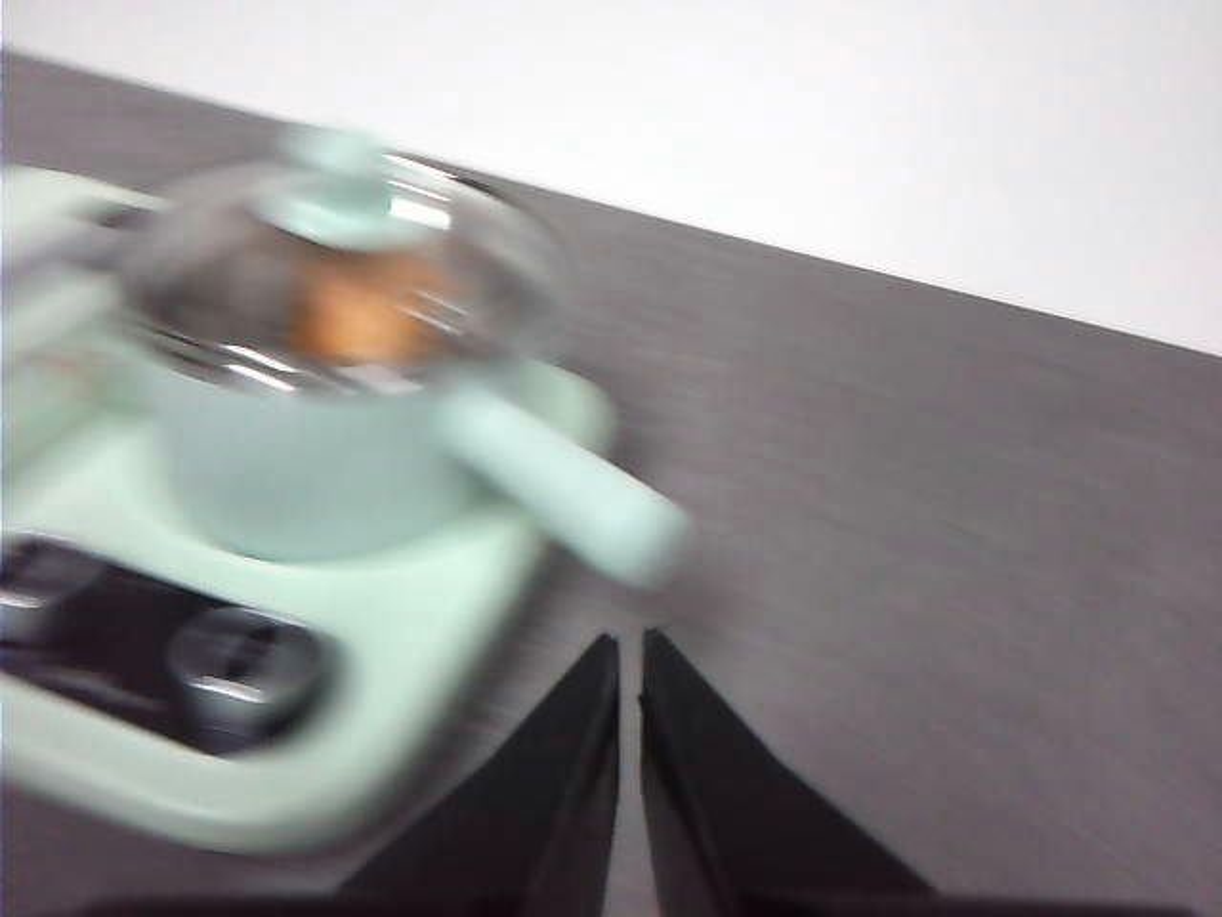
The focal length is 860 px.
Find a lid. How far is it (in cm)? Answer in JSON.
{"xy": [346, 266], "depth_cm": 30.9}
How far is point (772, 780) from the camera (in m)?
0.082
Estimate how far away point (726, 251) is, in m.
0.682
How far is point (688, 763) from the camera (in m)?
0.085
